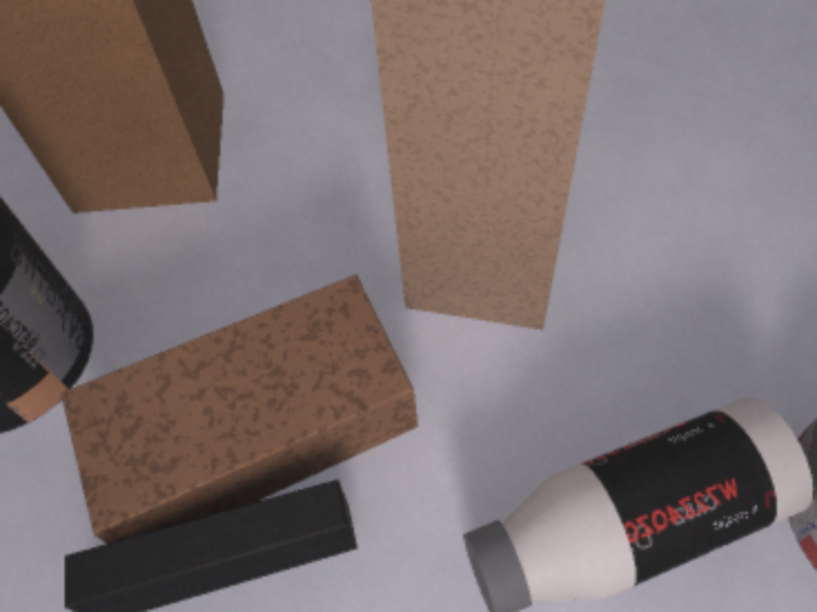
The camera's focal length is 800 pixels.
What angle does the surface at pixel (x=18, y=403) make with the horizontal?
90 deg
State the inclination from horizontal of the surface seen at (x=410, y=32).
90 deg
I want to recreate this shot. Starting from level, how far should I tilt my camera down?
60 deg
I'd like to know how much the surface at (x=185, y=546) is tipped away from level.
0 deg
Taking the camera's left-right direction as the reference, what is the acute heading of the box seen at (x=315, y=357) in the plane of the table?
24 deg
